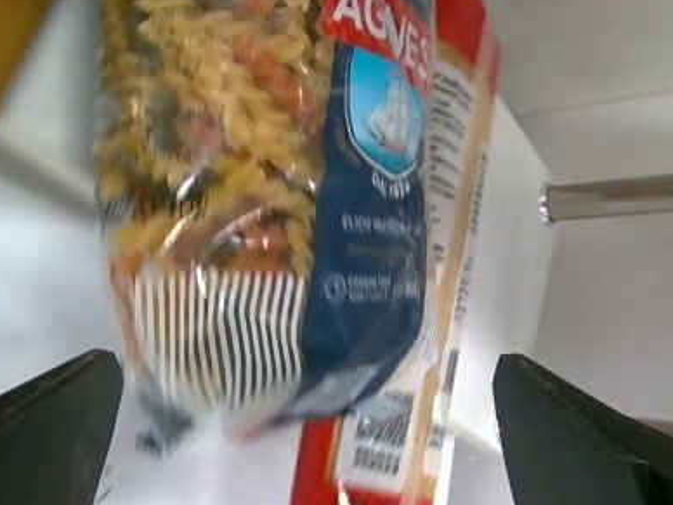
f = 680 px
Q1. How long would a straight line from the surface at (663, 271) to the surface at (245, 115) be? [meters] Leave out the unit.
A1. 0.395

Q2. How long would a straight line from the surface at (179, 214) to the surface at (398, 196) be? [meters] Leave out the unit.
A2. 0.070

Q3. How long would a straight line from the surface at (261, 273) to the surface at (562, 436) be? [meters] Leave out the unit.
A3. 0.088

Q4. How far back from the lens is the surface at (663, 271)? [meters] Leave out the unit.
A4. 0.475

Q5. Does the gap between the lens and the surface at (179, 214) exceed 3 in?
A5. yep

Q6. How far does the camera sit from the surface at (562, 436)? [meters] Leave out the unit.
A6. 0.106

